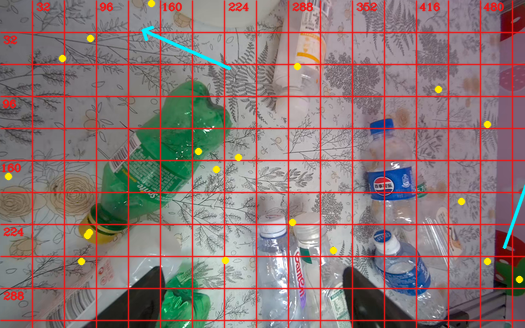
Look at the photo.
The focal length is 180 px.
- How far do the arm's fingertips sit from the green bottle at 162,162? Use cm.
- 11.0 cm
